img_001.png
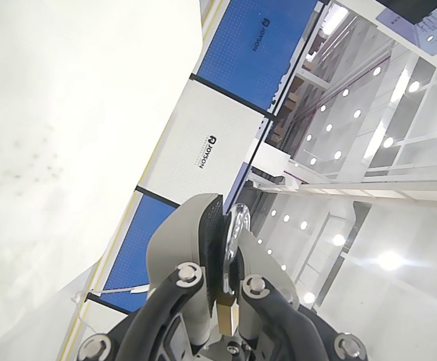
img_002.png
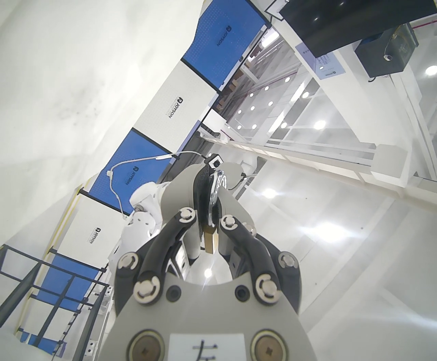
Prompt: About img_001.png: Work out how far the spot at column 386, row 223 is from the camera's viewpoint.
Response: Roughly 706 cm from the viewpoint.

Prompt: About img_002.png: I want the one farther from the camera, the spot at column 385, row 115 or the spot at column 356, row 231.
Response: It's the spot at column 356, row 231.

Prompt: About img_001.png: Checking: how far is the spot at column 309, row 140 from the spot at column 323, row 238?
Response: Estimated: 386 cm.

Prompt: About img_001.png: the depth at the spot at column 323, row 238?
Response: The camera is 828 cm from the spot at column 323, row 238.

